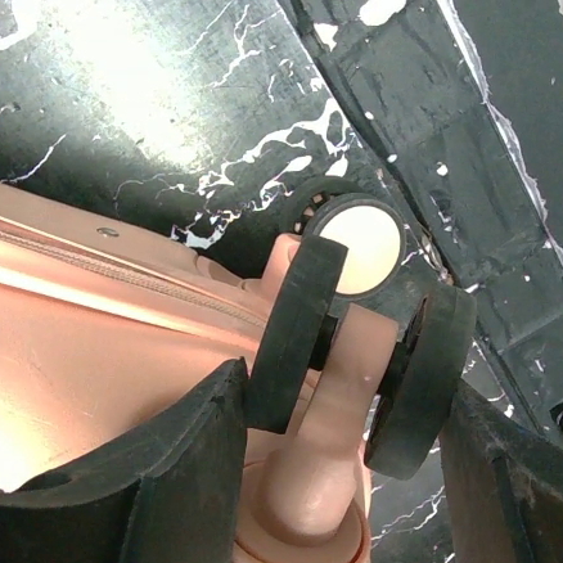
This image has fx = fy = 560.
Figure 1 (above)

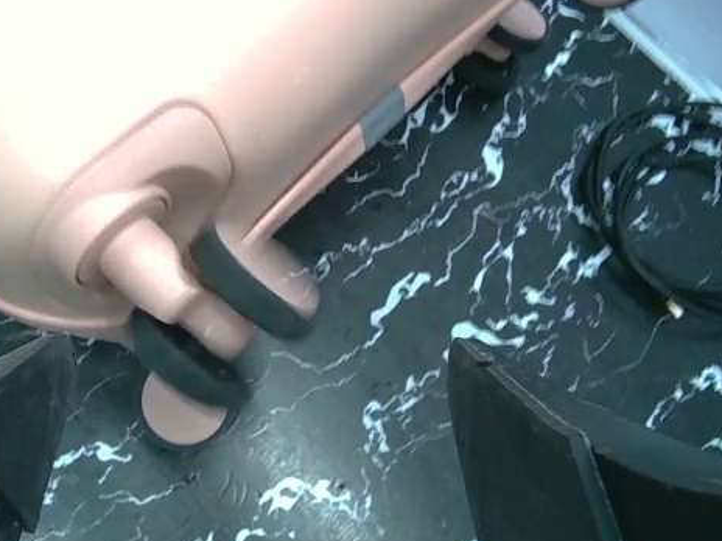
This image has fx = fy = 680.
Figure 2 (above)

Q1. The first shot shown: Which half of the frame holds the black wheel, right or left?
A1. right

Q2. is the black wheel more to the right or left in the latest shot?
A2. left

